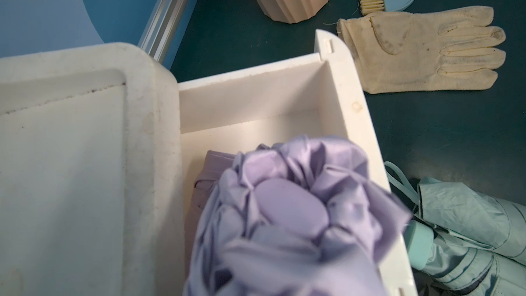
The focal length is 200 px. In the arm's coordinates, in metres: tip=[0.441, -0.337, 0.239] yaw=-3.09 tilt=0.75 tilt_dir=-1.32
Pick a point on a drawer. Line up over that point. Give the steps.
Drawer: at (358, 115)
Spot straight below the gripper: (303, 208)
Gap right in the picture ~ 0.044 m
Gap up in the picture ~ 0.061 m
Picture right, in the arm's axes = (cos(yaw), sin(yaw)) = (cos(-3.09), sin(-3.09)) = (-0.999, -0.052)
Picture up, in the arm's axes = (-sin(yaw), cos(yaw)) = (0.052, -0.999)
Move = gap right * picture right + gap up * picture up = 0.044 * (-0.999, -0.052) + 0.061 * (0.052, -0.999) = (-0.041, -0.063) m
New position = tip + move = (0.441, -0.337) + (-0.041, -0.063) = (0.400, -0.400) m
Distance to move = sqrt((-0.041)**2 + (-0.063)**2) = 0.075 m
Lined up to begin with (within 0.02 m)? 0.075 >= 0.02, so no
